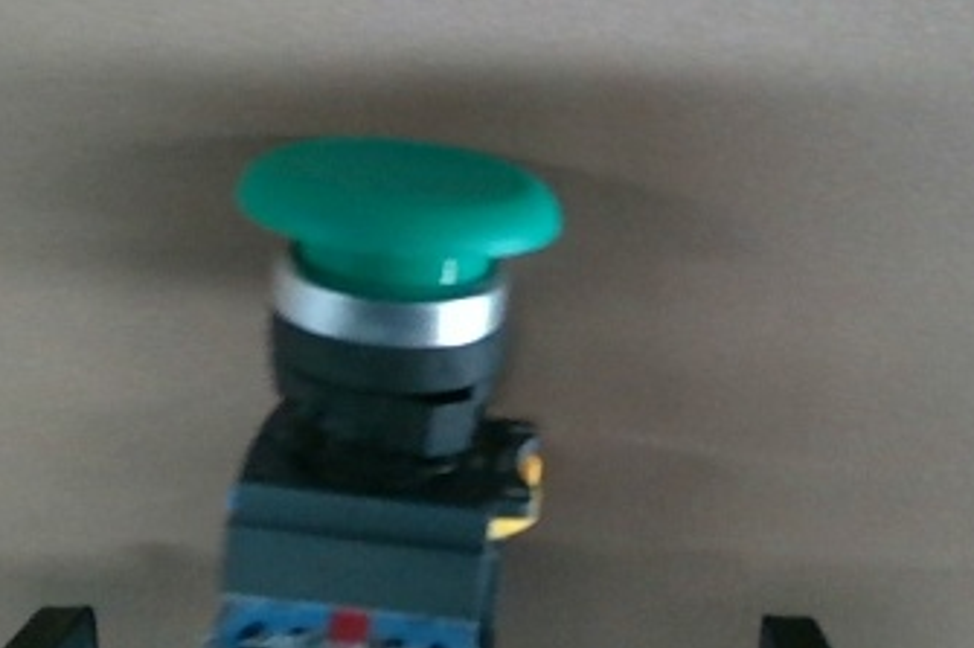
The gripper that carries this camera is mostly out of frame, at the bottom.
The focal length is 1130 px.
Query: how much do i slide the jaws over and up or down so they're lined up on the green-capped button at x=385, y=216
Measure in millimeters. Roughly is fine.
Result: left 4mm / up 65mm
